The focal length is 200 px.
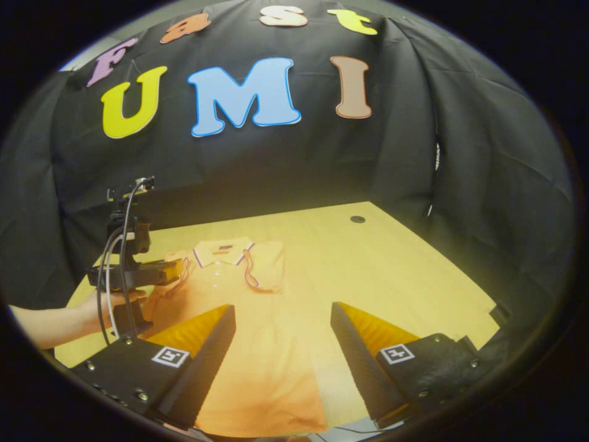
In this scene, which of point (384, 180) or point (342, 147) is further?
point (384, 180)

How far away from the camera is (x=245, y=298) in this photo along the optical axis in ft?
1.18

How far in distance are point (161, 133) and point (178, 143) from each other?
8.0 centimetres

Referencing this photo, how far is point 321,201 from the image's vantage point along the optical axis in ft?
2.47

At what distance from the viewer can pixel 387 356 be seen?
0.06m

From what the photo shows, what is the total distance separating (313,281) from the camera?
40.4 cm

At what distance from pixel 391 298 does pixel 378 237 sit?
24.5 cm

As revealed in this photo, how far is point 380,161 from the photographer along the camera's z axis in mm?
705

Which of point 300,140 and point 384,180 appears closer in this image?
point 300,140

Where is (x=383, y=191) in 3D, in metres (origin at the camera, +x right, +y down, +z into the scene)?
(0.373, -0.139, 0.759)

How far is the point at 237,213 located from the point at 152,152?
15.85 inches

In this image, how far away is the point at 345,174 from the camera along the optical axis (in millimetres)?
713

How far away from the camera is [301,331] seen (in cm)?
28.9

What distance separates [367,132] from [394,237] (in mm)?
441

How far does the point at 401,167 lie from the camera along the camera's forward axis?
68.3cm

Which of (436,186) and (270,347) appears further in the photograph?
(436,186)

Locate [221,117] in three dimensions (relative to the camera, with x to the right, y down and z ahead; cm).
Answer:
(-21.9, -36.5, 49.8)

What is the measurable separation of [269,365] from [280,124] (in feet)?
2.23

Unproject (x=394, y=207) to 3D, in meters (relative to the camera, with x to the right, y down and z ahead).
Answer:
(0.435, -0.070, 0.772)

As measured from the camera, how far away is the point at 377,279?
395mm

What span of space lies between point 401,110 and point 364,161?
0.980 feet

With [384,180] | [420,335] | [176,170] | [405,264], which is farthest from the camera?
[384,180]

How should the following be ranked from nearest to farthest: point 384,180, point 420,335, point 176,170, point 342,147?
point 420,335 < point 176,170 < point 342,147 < point 384,180
